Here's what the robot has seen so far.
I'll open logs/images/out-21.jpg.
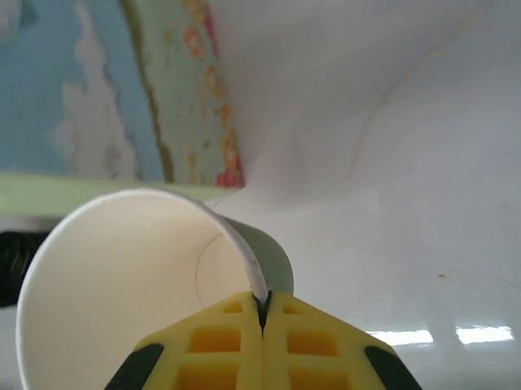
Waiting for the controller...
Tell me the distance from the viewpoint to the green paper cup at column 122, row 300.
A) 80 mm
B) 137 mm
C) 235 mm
B) 137 mm
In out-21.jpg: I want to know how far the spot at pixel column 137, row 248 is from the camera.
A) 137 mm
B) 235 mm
A) 137 mm
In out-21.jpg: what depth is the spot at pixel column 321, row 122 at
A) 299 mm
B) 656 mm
A) 299 mm
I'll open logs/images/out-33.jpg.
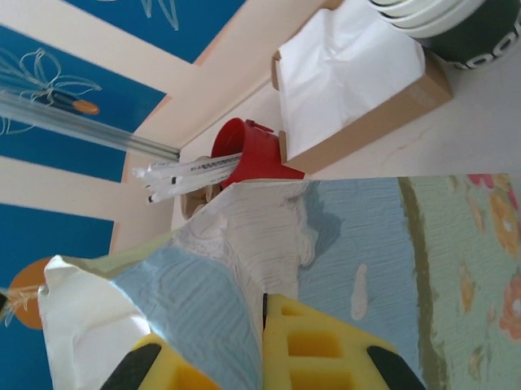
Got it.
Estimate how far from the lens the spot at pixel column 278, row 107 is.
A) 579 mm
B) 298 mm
A) 579 mm
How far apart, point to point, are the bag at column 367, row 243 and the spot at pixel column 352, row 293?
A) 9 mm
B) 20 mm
B) 20 mm
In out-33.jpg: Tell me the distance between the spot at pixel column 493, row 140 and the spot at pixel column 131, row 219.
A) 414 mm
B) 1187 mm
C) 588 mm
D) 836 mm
D) 836 mm
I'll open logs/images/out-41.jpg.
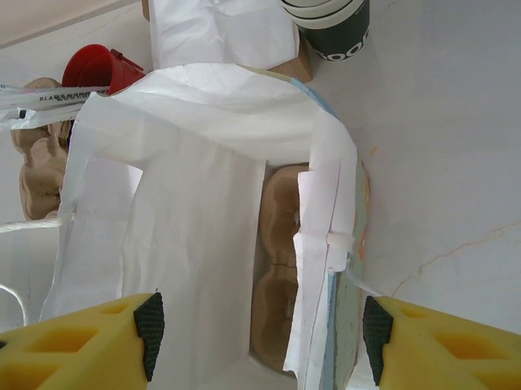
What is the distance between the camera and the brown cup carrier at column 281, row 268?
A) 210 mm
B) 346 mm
B) 346 mm
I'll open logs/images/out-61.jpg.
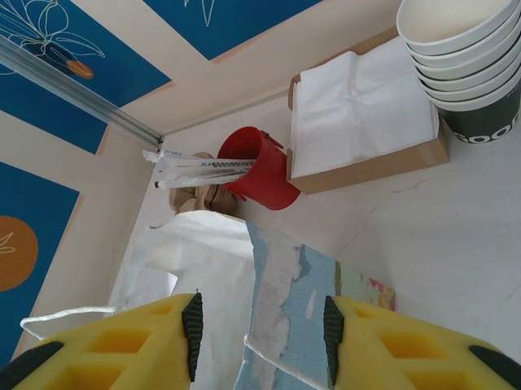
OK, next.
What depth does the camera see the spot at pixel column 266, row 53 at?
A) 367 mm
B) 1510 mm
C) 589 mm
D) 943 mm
C) 589 mm
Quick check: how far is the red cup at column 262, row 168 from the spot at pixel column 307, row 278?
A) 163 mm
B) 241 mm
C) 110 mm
B) 241 mm
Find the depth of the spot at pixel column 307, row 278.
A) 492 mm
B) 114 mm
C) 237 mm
C) 237 mm
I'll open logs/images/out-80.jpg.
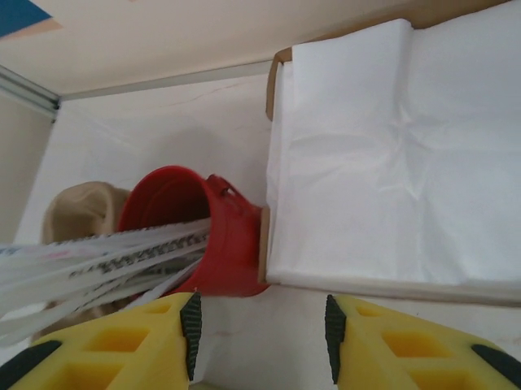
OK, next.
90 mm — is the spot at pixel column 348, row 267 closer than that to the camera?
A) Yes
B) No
B) No
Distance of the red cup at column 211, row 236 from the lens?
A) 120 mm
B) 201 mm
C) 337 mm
B) 201 mm
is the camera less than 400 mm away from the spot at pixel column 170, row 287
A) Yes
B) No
A) Yes
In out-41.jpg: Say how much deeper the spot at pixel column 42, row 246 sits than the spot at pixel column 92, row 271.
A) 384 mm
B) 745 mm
A) 384 mm
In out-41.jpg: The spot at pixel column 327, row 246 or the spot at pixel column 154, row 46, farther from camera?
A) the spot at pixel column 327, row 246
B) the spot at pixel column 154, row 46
B) the spot at pixel column 154, row 46
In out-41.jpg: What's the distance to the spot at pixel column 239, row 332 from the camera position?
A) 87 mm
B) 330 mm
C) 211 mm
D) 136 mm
B) 330 mm
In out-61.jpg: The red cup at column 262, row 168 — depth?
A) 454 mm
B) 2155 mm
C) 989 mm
A) 454 mm
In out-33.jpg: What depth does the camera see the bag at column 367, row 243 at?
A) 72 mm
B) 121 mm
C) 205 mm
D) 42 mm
B) 121 mm
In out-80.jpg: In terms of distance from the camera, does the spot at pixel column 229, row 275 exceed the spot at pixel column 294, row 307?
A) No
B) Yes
A) No
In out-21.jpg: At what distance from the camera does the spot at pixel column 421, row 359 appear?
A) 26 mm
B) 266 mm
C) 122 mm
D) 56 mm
B) 266 mm
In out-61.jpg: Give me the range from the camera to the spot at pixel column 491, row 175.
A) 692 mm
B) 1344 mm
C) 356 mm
C) 356 mm
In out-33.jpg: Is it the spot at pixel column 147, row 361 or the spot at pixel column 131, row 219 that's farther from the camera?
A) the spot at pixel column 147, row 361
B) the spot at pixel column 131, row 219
B) the spot at pixel column 131, row 219
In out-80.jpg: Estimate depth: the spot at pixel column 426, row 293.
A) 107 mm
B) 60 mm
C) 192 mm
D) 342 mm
C) 192 mm
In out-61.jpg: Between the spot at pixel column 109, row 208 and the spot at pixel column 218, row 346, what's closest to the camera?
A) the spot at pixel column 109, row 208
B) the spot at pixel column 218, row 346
B) the spot at pixel column 218, row 346
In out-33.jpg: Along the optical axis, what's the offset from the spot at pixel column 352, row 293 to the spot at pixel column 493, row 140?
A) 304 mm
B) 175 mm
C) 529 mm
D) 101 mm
B) 175 mm
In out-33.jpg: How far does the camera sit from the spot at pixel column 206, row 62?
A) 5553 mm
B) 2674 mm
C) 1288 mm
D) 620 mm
D) 620 mm
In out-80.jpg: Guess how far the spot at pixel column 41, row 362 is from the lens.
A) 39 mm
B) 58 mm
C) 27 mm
B) 58 mm
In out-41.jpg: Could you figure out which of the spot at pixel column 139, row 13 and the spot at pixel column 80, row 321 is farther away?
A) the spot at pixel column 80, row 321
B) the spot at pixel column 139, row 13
B) the spot at pixel column 139, row 13
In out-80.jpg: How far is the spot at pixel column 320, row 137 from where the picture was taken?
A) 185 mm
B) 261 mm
B) 261 mm
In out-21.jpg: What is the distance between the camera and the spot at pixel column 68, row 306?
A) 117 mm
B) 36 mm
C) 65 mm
A) 117 mm
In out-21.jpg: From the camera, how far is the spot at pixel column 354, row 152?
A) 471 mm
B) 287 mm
B) 287 mm
